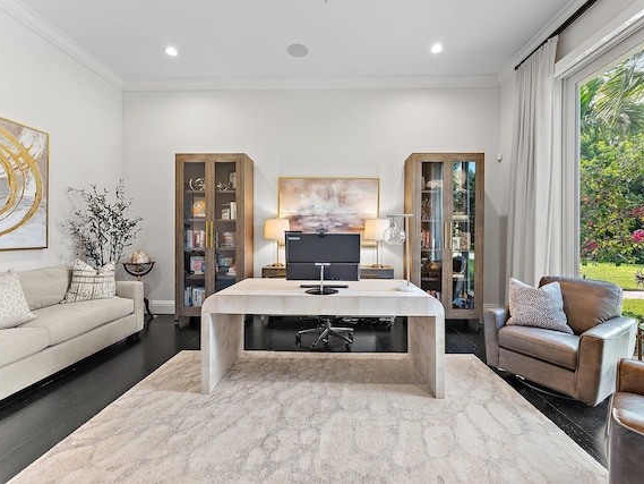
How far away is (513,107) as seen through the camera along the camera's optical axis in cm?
417

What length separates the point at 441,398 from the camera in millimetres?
2310

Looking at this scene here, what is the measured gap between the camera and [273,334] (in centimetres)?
383

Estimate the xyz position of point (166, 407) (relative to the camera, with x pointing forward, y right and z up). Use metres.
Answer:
(2.22, -0.98, -1.05)

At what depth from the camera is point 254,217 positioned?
15.5ft

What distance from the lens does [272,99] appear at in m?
4.70

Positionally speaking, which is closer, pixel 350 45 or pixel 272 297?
pixel 272 297

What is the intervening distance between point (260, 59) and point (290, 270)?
289 centimetres

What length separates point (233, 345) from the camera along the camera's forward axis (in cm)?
294

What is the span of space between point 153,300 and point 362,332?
2931mm

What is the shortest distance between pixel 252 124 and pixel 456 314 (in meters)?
3.65

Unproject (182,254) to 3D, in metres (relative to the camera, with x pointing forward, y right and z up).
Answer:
(4.32, -1.72, -0.15)

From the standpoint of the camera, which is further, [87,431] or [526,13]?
[526,13]

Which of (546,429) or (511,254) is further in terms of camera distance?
(511,254)

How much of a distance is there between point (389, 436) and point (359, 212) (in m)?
3.12

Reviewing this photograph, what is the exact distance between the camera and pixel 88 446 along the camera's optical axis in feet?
5.97

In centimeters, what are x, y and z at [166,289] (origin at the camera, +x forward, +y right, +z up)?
(480, -213, -65)

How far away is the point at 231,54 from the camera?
4.07 metres

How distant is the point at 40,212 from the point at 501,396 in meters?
4.45

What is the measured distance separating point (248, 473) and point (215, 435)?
0.39 meters

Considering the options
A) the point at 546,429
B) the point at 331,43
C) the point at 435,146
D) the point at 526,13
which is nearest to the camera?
the point at 546,429

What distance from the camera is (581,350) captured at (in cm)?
216

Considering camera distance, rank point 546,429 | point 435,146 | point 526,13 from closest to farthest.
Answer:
1. point 546,429
2. point 526,13
3. point 435,146
